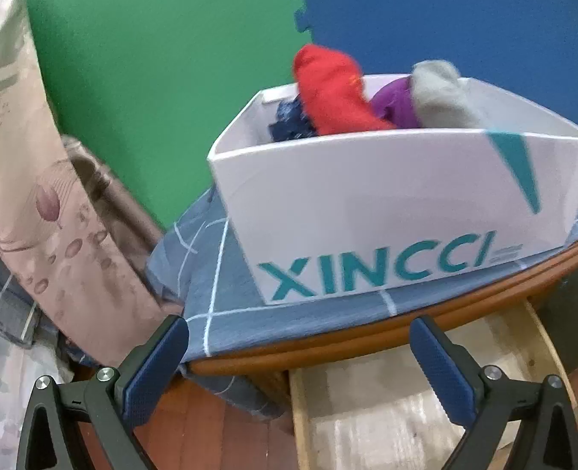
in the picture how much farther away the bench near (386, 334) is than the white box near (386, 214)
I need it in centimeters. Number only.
3.1
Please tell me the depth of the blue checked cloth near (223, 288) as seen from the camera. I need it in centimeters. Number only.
20.7
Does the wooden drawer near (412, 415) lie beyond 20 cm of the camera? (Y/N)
Y
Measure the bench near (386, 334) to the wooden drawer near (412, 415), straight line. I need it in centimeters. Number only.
22.5
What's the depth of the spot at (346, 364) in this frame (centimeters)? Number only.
34.6
